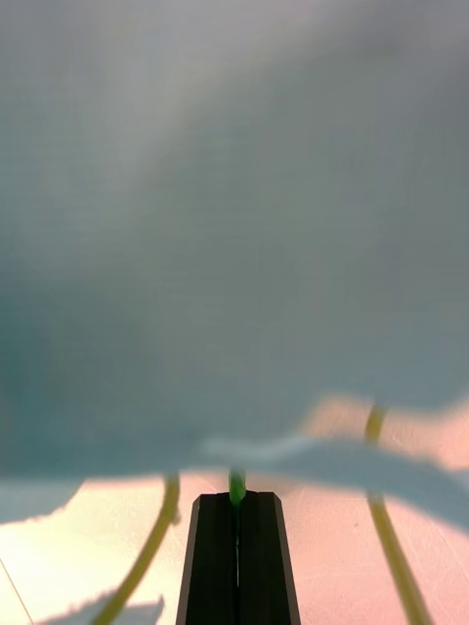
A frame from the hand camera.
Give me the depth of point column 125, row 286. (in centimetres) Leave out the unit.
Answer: 11.2
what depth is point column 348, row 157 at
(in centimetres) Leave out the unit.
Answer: 9.9
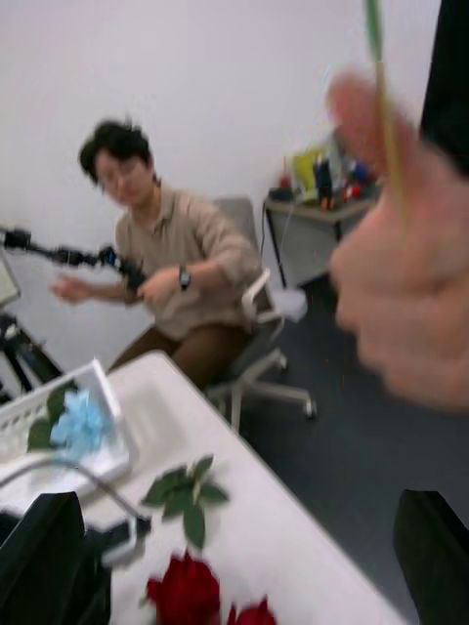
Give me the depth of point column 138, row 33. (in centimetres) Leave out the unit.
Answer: 185.0
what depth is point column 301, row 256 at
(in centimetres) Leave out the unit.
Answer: 276.6
